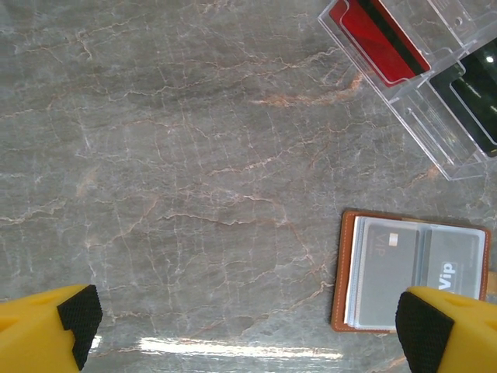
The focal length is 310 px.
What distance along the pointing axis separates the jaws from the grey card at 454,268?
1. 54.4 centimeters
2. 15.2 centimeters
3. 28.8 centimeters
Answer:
2. 15.2 centimeters
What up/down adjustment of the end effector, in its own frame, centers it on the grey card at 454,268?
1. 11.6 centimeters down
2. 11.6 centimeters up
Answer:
1. 11.6 centimeters down
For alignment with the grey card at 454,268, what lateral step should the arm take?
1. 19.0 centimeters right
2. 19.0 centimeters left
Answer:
1. 19.0 centimeters right
